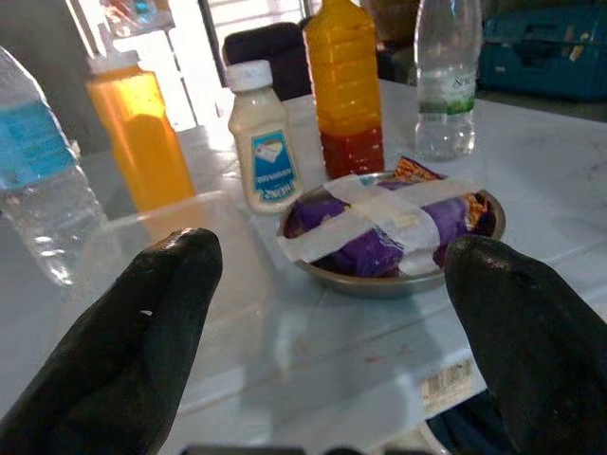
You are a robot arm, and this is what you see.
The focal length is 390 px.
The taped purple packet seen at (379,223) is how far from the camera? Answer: It's 26.3 cm away.
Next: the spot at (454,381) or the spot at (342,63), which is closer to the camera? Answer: That's the spot at (454,381).
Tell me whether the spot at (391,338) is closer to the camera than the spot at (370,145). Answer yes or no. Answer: Yes
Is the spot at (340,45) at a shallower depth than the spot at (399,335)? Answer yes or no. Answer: No
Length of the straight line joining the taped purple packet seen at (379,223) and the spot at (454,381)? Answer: Around 10.8 cm.
